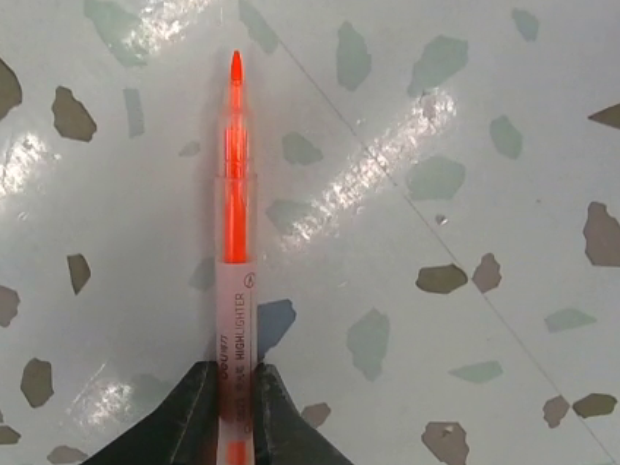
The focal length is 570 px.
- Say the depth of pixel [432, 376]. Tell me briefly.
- About 16.0 cm.
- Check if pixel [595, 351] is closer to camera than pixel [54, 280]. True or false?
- false
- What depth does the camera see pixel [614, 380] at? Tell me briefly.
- Looks like 17.2 cm.
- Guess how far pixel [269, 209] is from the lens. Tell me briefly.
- Close to 14.1 cm.
